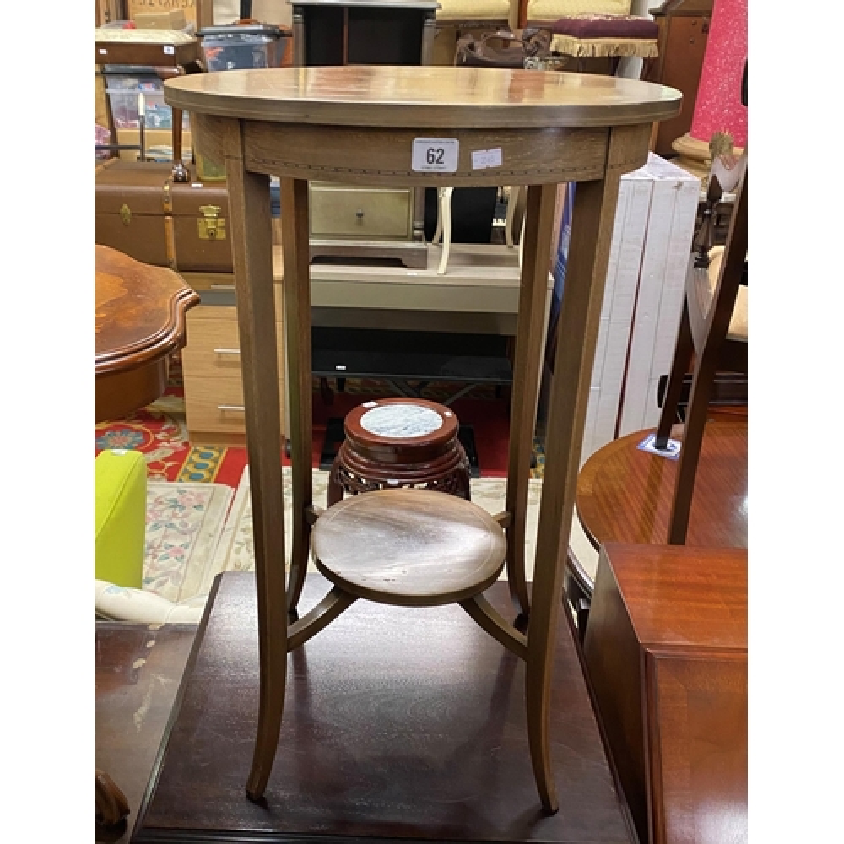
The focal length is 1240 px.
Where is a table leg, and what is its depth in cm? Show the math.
Position in the image: (260, 443)
Opposite edges: (235, 129), (260, 797)
Size in the image = sqrt((260 - 235)^2 + (797 - 129)^2) = 668 px
True size: about 65.4 cm
Distance = focal length * true size / size in the image = 1240 * 65.4 / 668 = 121.4 cm
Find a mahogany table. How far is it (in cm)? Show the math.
Position in the image: (417, 152)
Opposite edges: (270, 785), (432, 71)
Size in the image = sqrt((432 - 270)^2 + (785 - 71)^2) = 732 px
True size: about 68.0 cm
Distance = focal length * true size / size in the image = 1240 * 68.0 / 732 = 115.2 cm
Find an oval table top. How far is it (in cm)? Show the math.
Position in the image: (422, 95)
Opposite edges: (164, 90), (681, 100)
Size in the image = sqrt((681 - 164)^2 + (100 - 90)^2) = 517 px
True size: about 47.1 cm
Distance = focal length * true size / size in the image = 1240 * 47.1 / 517 = 113.0 cm
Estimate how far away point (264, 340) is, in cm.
120.4
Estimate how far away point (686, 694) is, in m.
1.274
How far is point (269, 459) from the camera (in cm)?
123.3
